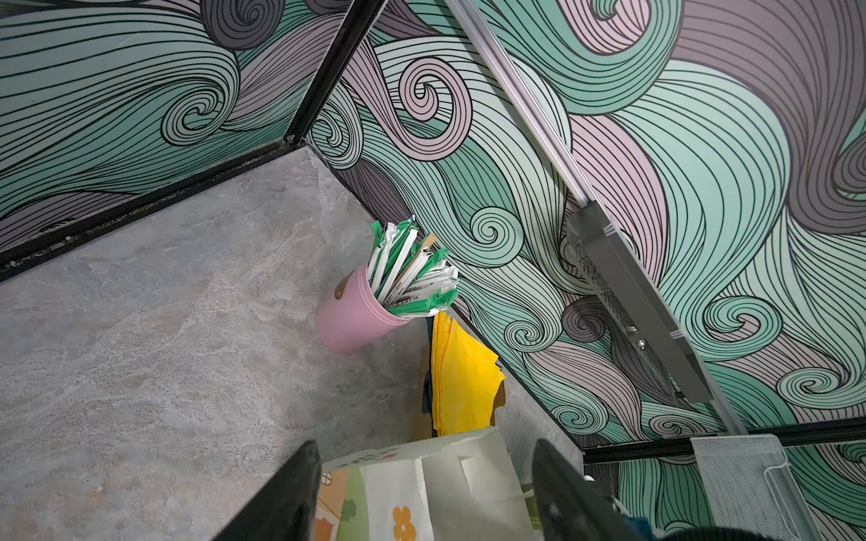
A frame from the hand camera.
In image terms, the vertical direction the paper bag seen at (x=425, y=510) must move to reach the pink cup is up.
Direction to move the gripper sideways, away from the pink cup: right.
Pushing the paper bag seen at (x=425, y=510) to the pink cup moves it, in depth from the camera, farther
